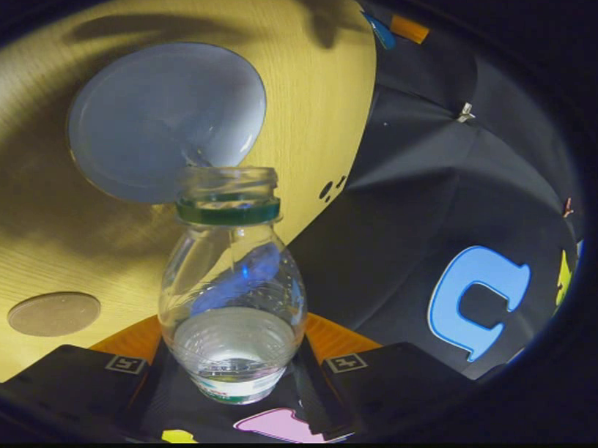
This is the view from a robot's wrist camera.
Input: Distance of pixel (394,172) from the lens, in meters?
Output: I'd estimate 0.565m.
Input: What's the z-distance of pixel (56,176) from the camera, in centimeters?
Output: 6.5cm from the camera.
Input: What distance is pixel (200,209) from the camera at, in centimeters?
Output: 7.4cm or so.
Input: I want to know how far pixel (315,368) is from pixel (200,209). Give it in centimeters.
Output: Around 8.4cm, point to point.
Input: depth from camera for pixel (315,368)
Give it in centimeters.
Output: I'd say 7.9cm.
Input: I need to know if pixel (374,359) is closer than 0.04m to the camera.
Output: no
